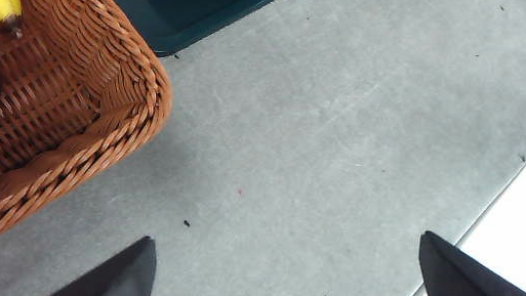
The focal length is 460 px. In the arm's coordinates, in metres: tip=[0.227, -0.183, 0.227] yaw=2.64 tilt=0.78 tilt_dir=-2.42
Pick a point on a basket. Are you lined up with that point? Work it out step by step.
Basket: at (68, 94)
Spot straight below the gripper: (193, 286)
Gap right in the picture ≈ -0.090 m
Gap up in the picture ≈ 0.116 m
Picture right, in the arm's axes = (cos(yaw), sin(yaw)) = (cos(2.64), sin(2.64)) = (-0.877, 0.481)
Picture up, in the arm's axes = (-sin(yaw), cos(yaw)) = (-0.481, -0.877)
Move = gap right × picture right + gap up × picture up = -0.090 × (-0.877, 0.481) + 0.116 × (-0.481, -0.877) = (0.023, -0.145) m
New position = tip + move = (0.227, -0.183) + (0.023, -0.145) = (0.250, -0.328) m
Distance to move = √(0.023² + (-0.145)²) = 0.147 m
Lined up (within 0.02 m)? 0.147 ≥ 0.02, so no
